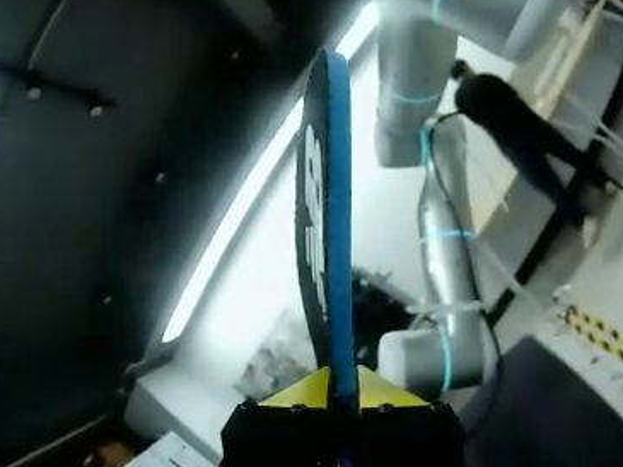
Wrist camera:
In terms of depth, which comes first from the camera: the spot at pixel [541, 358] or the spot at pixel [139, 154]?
the spot at pixel [541, 358]
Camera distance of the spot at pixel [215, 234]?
3.01 m
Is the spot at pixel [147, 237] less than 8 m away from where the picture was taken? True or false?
true
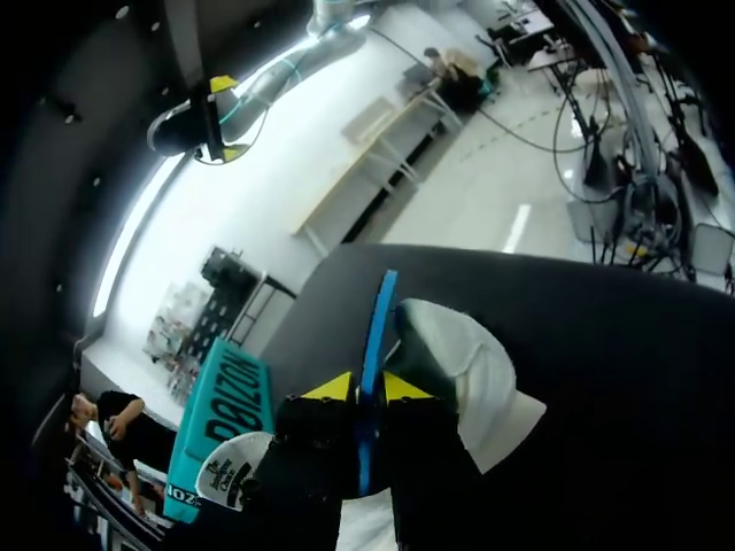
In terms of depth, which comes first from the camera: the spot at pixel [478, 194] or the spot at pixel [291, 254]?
the spot at pixel [478, 194]
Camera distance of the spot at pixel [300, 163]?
2.63 m
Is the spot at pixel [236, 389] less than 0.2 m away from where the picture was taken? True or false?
false
